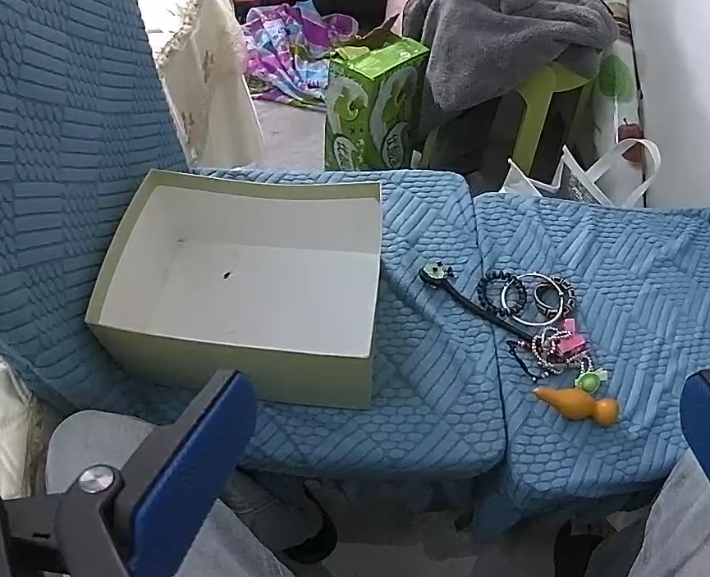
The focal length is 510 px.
Query: What is the depth value of pixel column 604, row 363? Round it. Tell me briefly.
Result: 47cm or so.
Query: Pixel column 108, row 16 — depth? Round it. Tell me briefly.
Result: I'd estimate 38cm.
Query: What's the depth of pixel column 131, row 103 in this frame? Round it. Tell me briefly.
Result: The camera is 46cm from pixel column 131, row 103.
Query: How much distance separates the camera from pixel column 80, row 296? Round it. Tell me briefly.
Result: It's about 39cm away.
Query: From the camera, how far is pixel column 146, row 93? Round it. Tell me briefly.
Result: It's 48cm away.
Query: What's the length of the vector from pixel column 604, row 363 to pixel column 691, row 285? Round it. Tell me briefly.
Result: Looks like 19cm.
Query: what depth is pixel column 691, row 285 at
Round it. Tell me briefly.
Result: Looks like 53cm.
